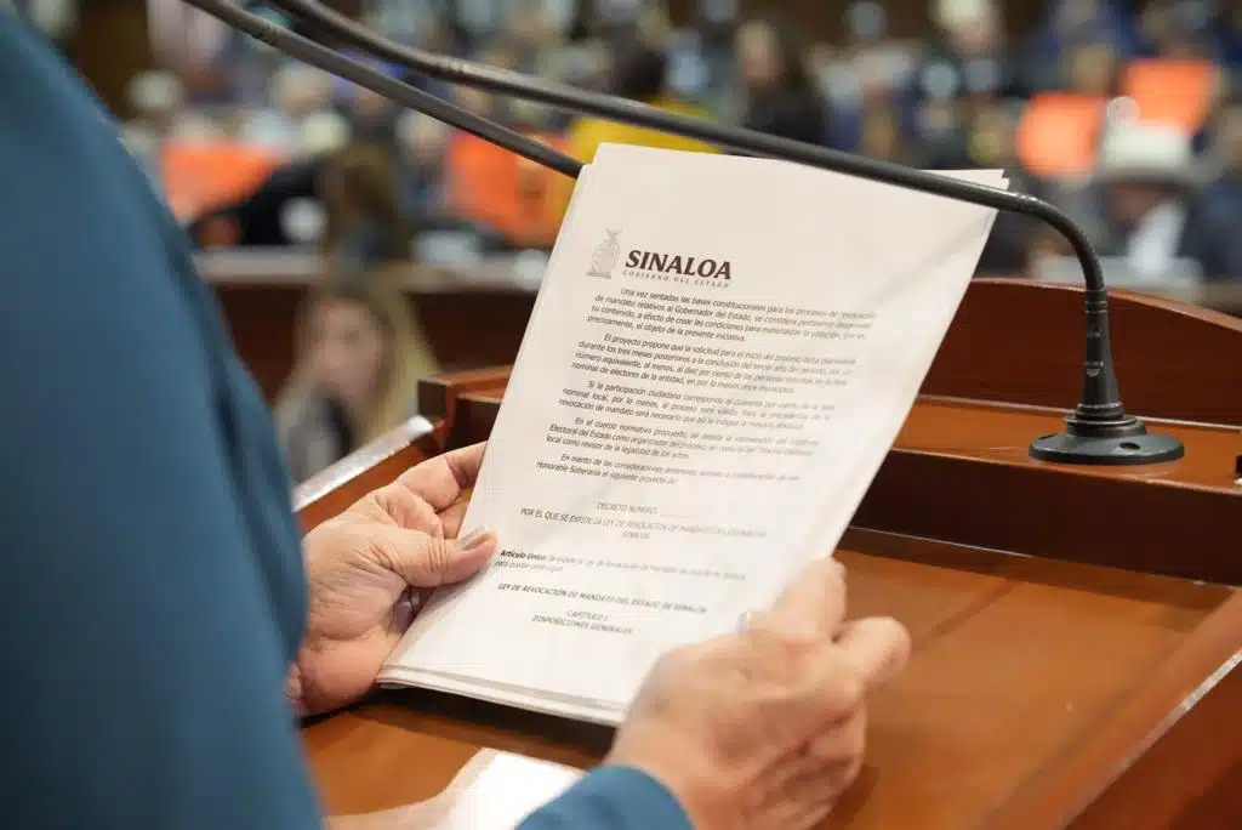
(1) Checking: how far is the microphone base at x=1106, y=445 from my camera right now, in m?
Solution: 1.540 m.
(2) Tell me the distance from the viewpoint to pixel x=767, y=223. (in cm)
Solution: 148.7 cm.
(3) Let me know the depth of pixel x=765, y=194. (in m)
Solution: 1.509 m.
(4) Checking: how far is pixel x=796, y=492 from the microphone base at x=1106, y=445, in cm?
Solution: 28.9 cm.
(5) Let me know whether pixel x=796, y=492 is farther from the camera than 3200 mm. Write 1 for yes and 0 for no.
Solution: 0
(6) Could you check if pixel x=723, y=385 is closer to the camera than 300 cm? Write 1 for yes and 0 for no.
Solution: 1
